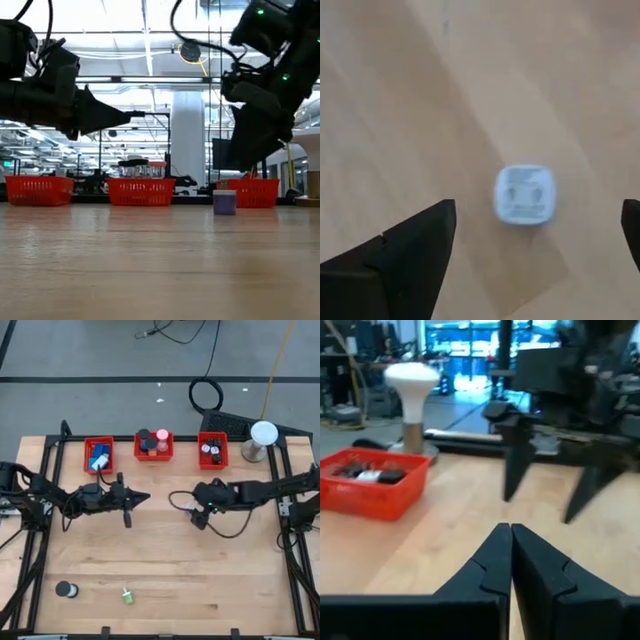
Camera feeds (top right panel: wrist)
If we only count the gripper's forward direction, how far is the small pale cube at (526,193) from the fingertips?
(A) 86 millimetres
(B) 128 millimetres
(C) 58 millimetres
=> (C)
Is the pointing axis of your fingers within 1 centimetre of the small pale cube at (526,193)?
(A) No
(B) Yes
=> (A)
